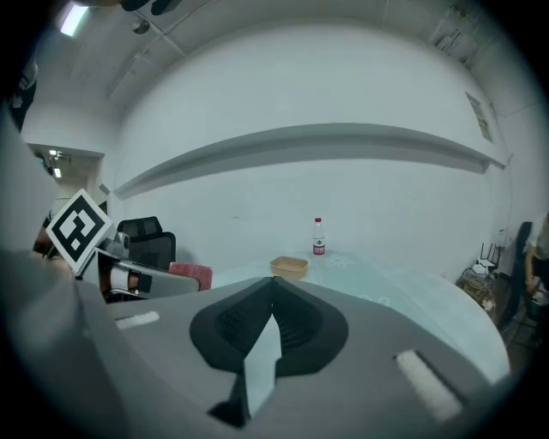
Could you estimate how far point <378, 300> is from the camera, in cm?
29.9cm
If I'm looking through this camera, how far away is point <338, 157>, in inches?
28.4in
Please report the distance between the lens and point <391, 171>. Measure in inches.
25.5in
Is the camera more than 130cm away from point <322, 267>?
nope
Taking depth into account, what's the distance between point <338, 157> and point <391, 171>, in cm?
37.6cm
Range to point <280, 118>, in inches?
24.6in
